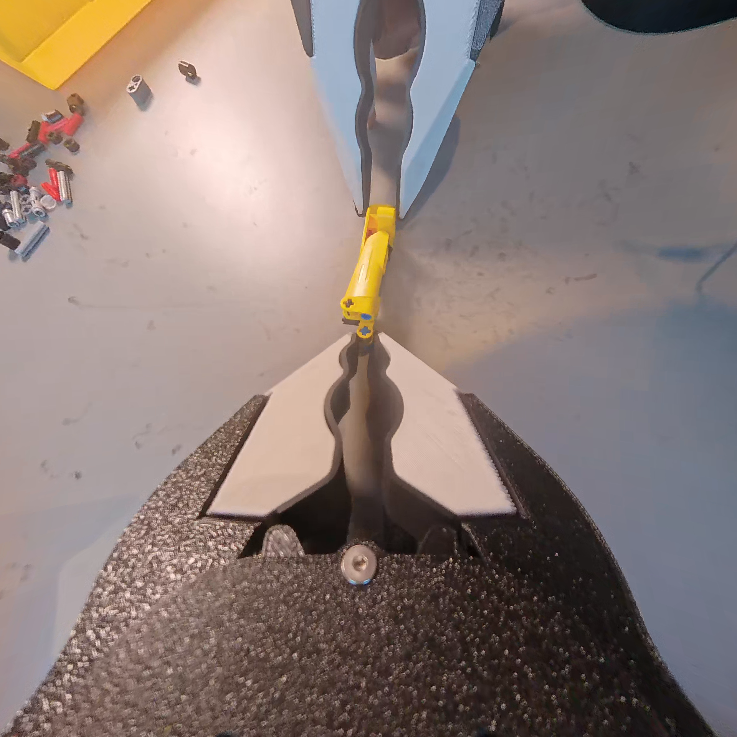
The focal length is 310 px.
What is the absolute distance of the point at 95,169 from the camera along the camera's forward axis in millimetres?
200

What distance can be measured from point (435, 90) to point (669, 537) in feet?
0.673

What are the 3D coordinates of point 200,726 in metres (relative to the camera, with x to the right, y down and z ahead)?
(-0.020, 0.043, 0.037)

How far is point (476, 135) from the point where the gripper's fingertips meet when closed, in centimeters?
13.8

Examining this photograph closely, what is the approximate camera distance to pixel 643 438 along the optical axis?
133mm

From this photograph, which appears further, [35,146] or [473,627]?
[35,146]

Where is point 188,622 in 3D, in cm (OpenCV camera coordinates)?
(-2.6, 3.7, 4.5)

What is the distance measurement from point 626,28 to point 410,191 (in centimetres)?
17.9

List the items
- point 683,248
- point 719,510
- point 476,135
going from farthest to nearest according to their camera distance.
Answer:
point 476,135
point 683,248
point 719,510

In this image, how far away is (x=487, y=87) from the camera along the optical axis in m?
0.186

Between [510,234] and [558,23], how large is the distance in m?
0.153

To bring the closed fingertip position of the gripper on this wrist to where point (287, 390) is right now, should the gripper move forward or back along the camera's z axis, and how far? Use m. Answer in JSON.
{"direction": "back", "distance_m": 0.054}

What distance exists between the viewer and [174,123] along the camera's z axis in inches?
8.03

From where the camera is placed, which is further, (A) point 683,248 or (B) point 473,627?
(A) point 683,248

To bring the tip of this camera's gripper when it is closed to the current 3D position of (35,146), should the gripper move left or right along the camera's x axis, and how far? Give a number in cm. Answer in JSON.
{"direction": "left", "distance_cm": 22.1}

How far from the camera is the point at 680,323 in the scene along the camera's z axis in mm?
143

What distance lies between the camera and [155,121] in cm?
20.6

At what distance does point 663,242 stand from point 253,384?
0.216 metres

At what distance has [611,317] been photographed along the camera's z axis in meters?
0.147

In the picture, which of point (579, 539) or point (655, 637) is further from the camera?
point (655, 637)

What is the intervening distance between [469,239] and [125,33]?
0.303 m

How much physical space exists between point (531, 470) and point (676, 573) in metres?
0.109

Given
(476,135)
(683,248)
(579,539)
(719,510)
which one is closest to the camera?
(579,539)

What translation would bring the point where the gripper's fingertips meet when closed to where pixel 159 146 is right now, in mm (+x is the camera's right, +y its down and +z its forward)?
(-135, -129, 48)

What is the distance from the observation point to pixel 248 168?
0.621 ft

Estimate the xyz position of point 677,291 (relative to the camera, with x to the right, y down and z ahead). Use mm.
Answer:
(146, -36, 146)

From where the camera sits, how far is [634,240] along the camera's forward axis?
15.4 centimetres
